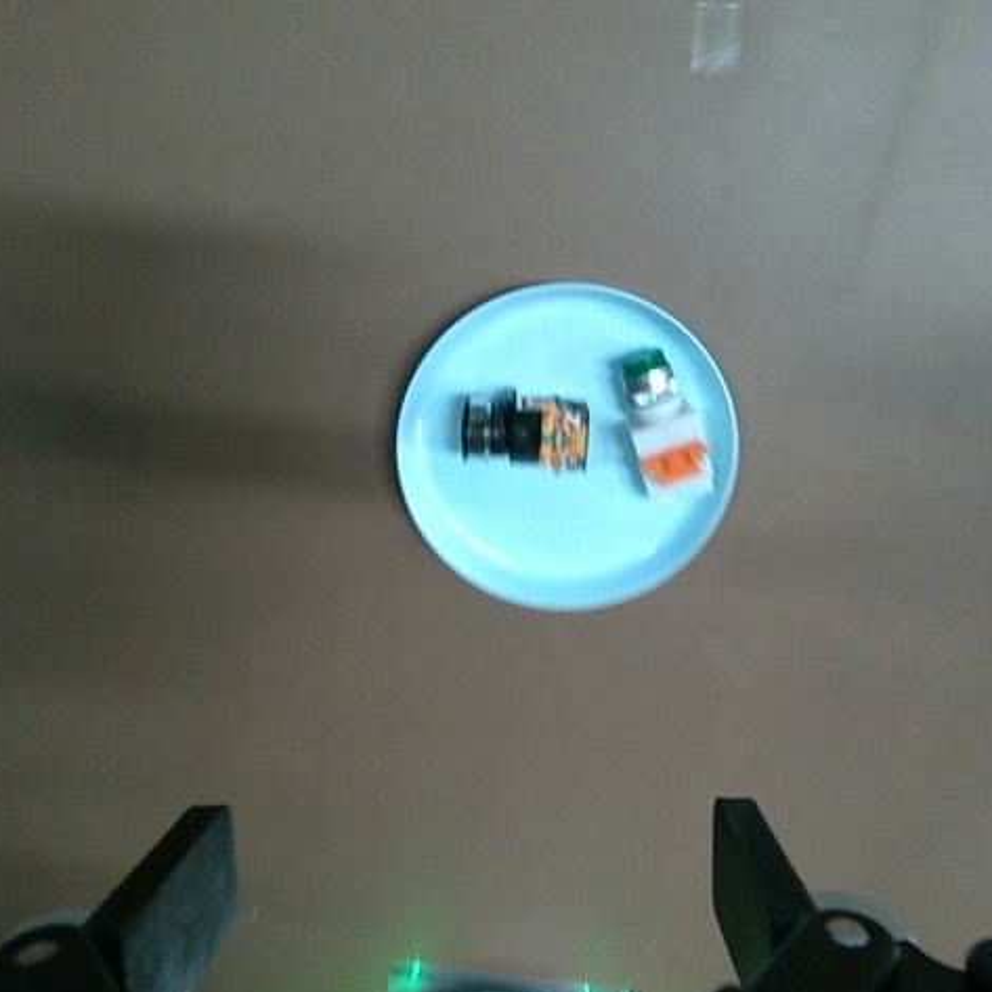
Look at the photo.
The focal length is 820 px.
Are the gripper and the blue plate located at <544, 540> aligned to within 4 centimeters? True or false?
True.
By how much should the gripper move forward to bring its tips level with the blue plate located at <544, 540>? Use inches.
Approx. 12.3 inches.
